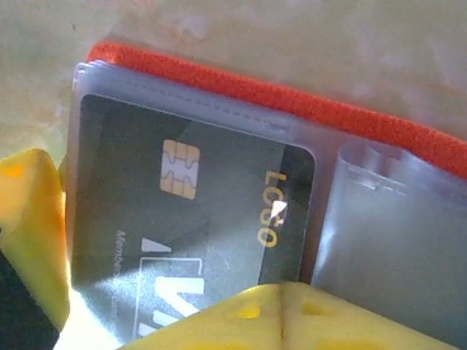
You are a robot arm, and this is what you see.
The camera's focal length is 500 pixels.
What move in the plane at right angles to the fingers makes the tool tip face the dark credit card located at (181, 192) head-on in m?
Answer: left by 0.020 and up by 0.015
How far forward, along the gripper's axis, is the dark credit card located at (181, 192) from the tips of the jaws in m? Digits only.
Answer: 0.016
